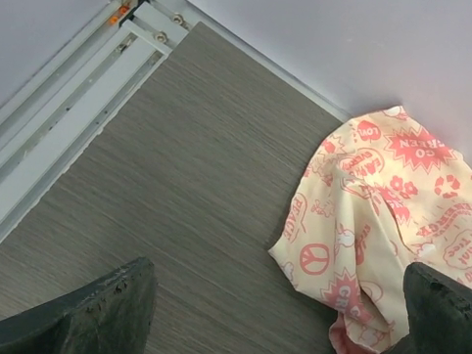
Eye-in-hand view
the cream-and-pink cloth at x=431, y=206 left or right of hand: right
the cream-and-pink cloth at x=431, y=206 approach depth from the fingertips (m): 0.207
